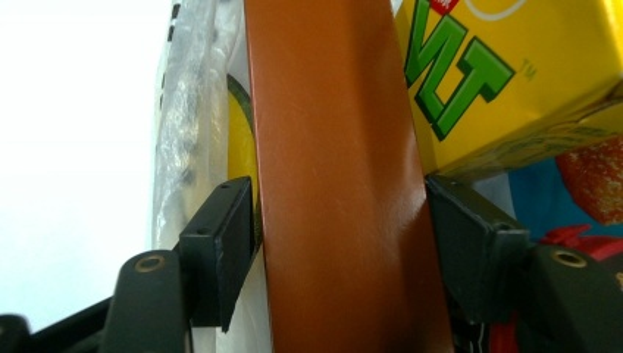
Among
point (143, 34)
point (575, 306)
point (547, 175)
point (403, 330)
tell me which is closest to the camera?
point (575, 306)

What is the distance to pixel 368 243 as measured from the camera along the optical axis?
7.8 cm

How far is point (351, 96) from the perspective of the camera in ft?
0.27

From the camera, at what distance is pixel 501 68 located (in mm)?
67

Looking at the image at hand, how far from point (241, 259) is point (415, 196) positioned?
0.05 metres

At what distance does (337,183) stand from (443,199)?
0.03m

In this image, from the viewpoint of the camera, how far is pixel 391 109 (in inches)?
3.30

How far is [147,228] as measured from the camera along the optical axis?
13.8 cm

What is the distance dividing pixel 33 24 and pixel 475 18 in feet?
0.63

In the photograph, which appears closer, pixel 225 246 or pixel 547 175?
pixel 225 246

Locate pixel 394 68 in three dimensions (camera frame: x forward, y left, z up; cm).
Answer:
(8.6, -2.2, 2.9)

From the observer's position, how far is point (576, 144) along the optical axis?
9.0 centimetres

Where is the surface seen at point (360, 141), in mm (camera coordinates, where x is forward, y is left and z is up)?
(82, -13, 9)

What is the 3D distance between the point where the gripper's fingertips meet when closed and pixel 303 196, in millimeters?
36

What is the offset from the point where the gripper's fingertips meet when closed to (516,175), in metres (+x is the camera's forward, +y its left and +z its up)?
(0.023, -0.079, 0.007)

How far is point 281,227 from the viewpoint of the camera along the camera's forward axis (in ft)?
0.25

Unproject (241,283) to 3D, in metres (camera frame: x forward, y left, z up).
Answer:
(0.079, 0.017, -0.026)

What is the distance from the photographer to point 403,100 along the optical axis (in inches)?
3.34

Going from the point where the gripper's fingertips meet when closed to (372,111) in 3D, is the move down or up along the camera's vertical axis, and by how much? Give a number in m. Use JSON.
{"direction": "up", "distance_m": 0.024}

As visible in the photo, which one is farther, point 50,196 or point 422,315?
point 50,196

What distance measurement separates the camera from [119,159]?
0.469ft

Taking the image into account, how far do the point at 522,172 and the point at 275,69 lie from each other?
0.11 meters

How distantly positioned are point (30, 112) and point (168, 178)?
0.329 ft

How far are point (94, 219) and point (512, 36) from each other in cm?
15.9

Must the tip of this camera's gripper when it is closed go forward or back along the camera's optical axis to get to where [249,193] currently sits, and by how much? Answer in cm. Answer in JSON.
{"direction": "back", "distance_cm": 2.4}

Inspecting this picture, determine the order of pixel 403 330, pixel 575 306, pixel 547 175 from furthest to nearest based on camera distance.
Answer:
pixel 547 175, pixel 403 330, pixel 575 306

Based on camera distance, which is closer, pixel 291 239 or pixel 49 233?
pixel 291 239
